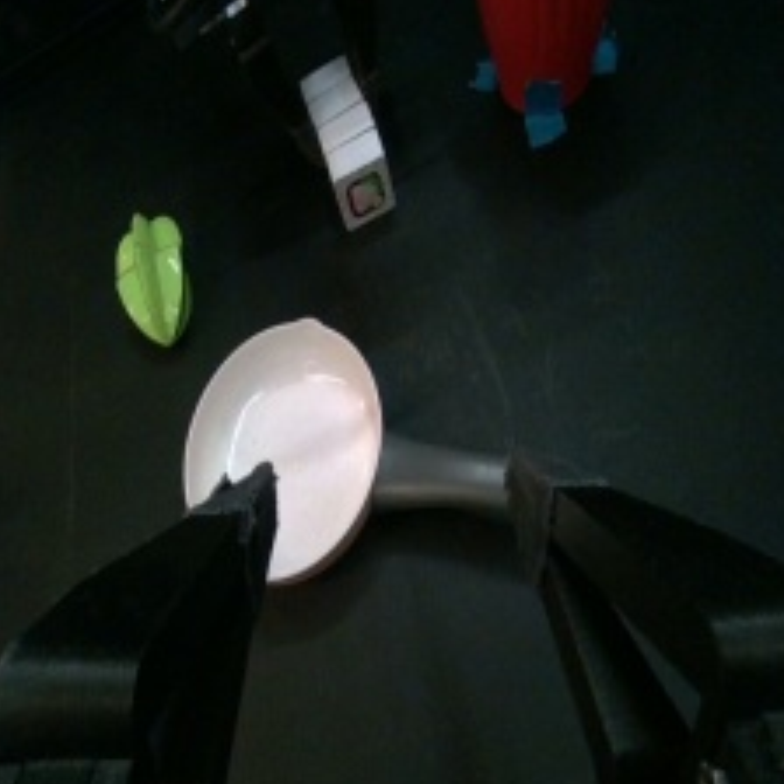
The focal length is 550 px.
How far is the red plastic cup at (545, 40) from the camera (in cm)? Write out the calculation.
Physical size ~ 6.3 cm
Opposite edges: (488, 40), (596, 40)
Size in pixels = 596 - 488 = 108 px
Distance = focal length * physical size / size in pixels = 550 * 6.3 / 108 = 32.1 cm
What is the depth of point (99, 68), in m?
0.549
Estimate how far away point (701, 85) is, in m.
0.334
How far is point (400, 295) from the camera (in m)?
0.348
